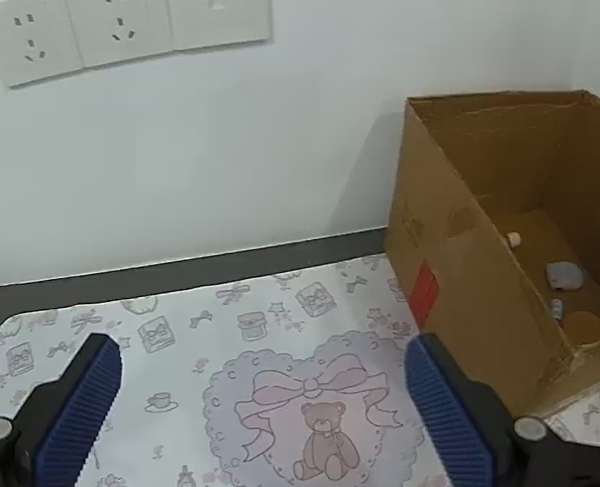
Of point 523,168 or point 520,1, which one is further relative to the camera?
point 523,168

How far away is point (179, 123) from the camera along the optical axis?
16.42 inches

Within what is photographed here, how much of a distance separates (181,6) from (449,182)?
270 mm

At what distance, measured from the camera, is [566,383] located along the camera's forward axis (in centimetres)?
27.6

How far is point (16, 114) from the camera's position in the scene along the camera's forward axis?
1.174 feet

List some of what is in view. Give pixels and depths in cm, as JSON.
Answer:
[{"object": "patterned mat", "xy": [181, 472], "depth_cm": 39.2}]

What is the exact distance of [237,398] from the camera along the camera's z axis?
0.448 m

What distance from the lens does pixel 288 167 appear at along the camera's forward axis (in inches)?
19.42

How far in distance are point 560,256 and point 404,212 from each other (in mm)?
262

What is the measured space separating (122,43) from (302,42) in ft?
0.538

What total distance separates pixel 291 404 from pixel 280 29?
369 mm

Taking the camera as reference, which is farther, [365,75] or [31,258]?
[31,258]

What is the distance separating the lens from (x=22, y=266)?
51.4 cm

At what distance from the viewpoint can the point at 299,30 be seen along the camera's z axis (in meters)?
0.371

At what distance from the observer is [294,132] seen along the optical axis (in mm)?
458

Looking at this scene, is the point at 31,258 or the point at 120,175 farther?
the point at 31,258

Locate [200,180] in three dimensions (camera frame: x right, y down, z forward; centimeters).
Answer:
(-11.0, -7.0, 47.9)

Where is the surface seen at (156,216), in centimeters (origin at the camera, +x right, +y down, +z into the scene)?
(-16.9, -3.1, 50.5)
